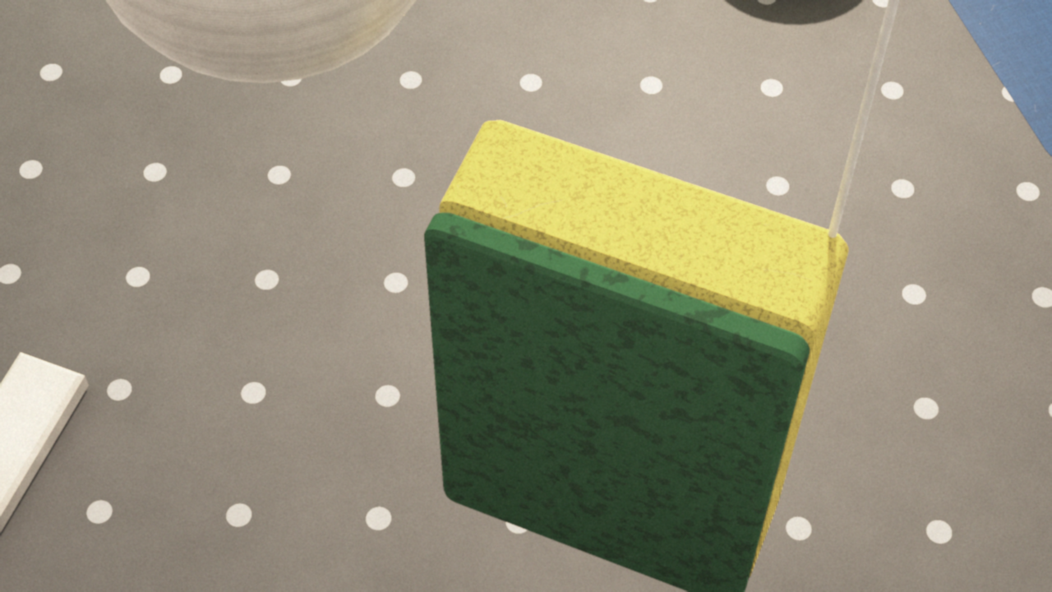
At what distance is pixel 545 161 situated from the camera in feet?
1.13

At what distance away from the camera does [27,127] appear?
2.697 feet

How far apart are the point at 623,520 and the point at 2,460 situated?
390 millimetres

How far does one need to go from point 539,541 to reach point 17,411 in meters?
0.22

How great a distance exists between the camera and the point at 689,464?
370 millimetres

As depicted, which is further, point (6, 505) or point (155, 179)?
point (155, 179)

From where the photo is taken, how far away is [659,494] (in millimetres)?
386

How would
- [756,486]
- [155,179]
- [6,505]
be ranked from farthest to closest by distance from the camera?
[155,179]
[6,505]
[756,486]

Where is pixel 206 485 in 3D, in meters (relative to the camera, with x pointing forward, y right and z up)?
(0.727, -0.128, -0.076)

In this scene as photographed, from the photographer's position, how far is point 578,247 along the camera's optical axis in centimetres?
33.5

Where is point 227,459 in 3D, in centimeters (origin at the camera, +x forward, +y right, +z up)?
(73.3, -12.1, -6.6)

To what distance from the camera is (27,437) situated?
725 millimetres

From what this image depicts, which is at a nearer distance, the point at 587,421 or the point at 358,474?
the point at 587,421

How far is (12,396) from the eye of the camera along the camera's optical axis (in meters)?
0.73

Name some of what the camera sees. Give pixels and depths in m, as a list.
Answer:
- sponge (621, 354): 0.345 m

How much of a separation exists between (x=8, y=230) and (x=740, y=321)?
536mm

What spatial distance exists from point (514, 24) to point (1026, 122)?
240mm

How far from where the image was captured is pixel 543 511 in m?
0.42
